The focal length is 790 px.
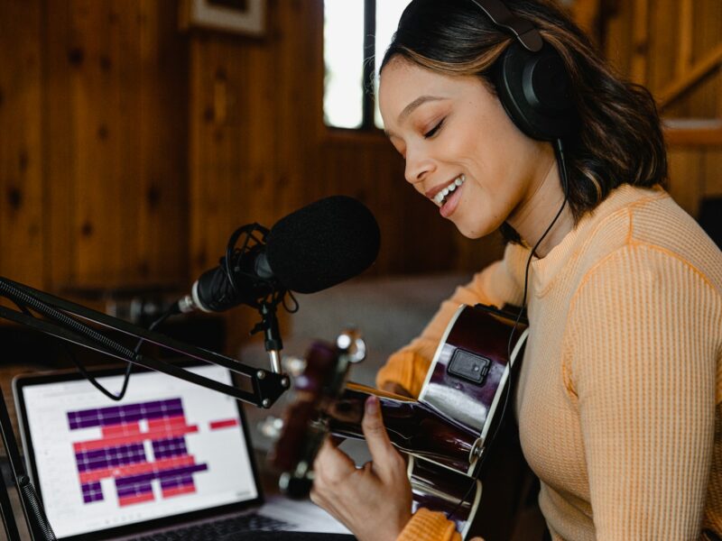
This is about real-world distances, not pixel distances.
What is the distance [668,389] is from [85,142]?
2717 mm

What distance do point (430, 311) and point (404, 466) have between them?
6.35 ft

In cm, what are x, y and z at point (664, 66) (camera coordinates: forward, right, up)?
(345, 134, 90)

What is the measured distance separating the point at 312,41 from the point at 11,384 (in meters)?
2.91

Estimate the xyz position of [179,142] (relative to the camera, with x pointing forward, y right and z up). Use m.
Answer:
(3.36, -0.78, 0.55)

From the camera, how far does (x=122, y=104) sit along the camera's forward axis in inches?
123

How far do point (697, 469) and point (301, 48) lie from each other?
3262 mm

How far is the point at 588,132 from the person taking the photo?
105 cm

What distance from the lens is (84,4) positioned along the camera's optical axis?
2.99 m

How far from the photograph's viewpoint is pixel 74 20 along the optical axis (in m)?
2.96

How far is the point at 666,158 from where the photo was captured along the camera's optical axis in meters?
1.08

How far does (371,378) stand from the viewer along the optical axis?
230 centimetres

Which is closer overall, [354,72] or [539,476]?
[539,476]

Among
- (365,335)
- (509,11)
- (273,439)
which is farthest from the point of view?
(365,335)

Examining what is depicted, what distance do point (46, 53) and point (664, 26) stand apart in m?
2.57

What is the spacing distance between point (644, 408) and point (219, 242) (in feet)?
9.28

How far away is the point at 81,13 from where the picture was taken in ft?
9.79

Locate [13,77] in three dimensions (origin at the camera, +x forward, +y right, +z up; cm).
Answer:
(282, -125, 69)

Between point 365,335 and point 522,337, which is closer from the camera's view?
point 522,337

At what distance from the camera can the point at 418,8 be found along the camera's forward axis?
3.51ft

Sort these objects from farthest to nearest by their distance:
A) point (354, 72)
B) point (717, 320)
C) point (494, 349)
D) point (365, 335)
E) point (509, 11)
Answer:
point (354, 72), point (365, 335), point (494, 349), point (509, 11), point (717, 320)

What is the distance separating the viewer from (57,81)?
2945mm

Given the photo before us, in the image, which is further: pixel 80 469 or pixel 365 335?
pixel 365 335
